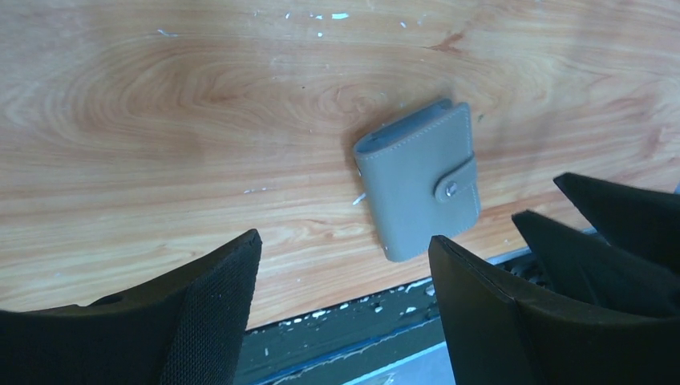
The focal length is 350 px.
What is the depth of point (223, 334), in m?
0.104
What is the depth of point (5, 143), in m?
0.137
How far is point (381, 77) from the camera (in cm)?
19.8
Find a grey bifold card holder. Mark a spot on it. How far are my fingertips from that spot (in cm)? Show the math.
Where the fingertips would meet: pixel (344, 239), depth ~ 14.9 cm
Grey bifold card holder: pixel (414, 156), depth ~ 21.0 cm
Forward = object depth - fingertip depth = 21.0 - 14.9 = 6.1 cm
Right of the fingertips ~ 4.2 cm
Down from the fingertips ~ -4.2 cm
Total distance = sqrt(forward**2 + right**2 + down**2) = sqrt(6.1**2 + 4.2**2 + (-4.2)**2) = 8.5 cm
